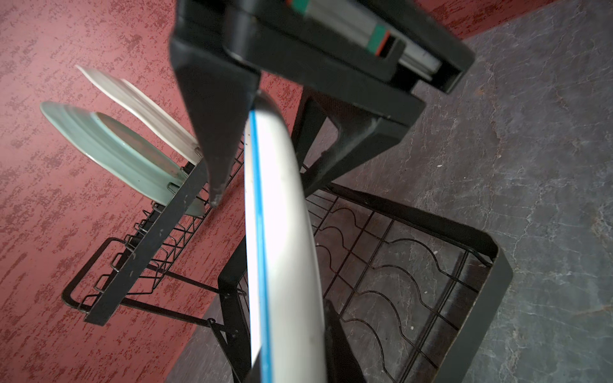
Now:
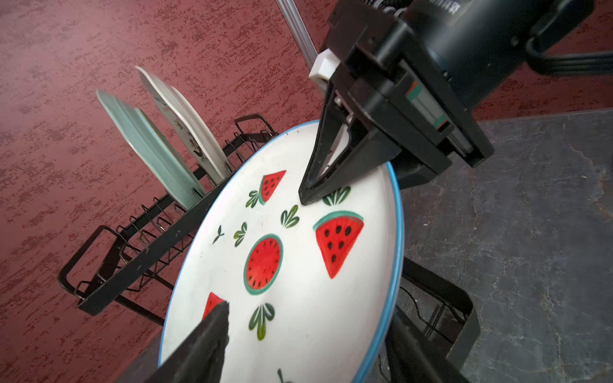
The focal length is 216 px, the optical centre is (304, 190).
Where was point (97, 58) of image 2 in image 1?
[66, 74]
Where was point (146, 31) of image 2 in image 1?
[105, 31]
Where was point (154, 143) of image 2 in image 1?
[113, 144]
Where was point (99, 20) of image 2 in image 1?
[56, 32]
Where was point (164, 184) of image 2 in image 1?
[133, 186]
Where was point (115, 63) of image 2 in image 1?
hidden
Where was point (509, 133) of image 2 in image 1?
[536, 28]
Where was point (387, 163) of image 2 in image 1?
moved
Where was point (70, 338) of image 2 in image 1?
[124, 338]
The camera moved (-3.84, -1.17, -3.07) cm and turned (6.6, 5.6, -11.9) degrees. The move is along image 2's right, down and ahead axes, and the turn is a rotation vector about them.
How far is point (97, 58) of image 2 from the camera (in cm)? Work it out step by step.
In image 1: (66, 74)
Lens distortion: small, but non-square pixels can throw off triangulation
Depth by eye: about 43.6 cm
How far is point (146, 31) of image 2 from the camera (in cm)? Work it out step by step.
In image 1: (105, 31)
Lens distortion: small, but non-square pixels can throw off triangulation
Depth by eye: about 47.5 cm
